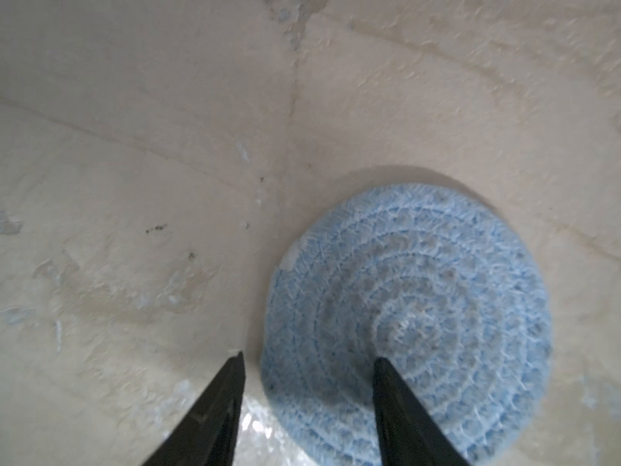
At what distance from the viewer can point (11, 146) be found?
10.6cm

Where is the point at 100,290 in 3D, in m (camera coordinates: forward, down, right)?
(0.106, 0.022, -0.086)

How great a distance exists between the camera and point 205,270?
0.344 ft

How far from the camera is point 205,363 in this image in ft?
0.348

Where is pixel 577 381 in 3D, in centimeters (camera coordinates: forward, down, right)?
(10.2, 5.3, 10.2)

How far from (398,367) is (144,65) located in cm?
14.9

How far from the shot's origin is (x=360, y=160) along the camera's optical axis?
0.102 m

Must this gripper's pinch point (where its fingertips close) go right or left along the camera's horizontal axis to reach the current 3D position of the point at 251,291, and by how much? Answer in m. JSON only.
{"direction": "left", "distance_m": 0.022}

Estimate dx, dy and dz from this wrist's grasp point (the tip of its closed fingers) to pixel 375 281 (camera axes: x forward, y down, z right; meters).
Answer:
(0.002, -0.031, 0.026)

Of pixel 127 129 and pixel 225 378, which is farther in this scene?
pixel 127 129

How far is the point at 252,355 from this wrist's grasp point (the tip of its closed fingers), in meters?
0.024

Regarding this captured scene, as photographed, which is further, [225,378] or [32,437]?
[32,437]

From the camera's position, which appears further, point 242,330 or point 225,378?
point 242,330

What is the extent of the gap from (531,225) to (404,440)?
87 millimetres

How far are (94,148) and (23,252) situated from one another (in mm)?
51

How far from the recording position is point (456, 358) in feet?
0.319

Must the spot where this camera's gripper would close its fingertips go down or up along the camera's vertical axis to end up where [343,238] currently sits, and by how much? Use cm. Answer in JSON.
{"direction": "up", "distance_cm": 4.6}

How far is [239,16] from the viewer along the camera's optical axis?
102mm

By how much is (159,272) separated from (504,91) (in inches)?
5.97

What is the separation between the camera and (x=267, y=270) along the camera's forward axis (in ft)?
0.343

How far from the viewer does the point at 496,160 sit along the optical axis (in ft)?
0.330

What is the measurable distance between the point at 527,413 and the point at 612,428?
3.3 centimetres

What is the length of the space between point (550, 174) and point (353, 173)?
0.075 meters

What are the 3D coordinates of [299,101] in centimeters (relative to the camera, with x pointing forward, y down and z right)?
(10.2, -4.9, -0.5)

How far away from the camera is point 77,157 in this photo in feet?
0.344
